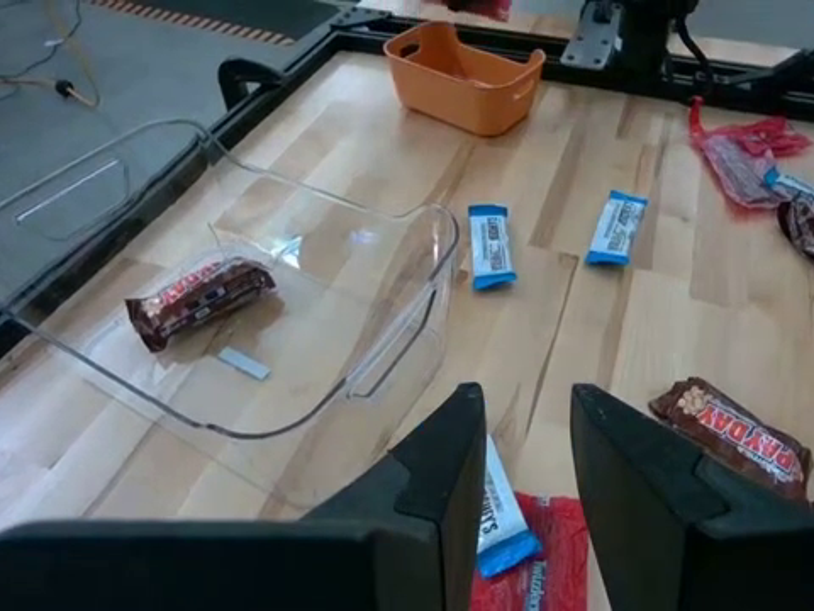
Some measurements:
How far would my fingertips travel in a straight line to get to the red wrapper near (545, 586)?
The red wrapper near (545, 586) is 8.1 in away.
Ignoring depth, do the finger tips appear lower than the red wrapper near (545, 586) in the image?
No.
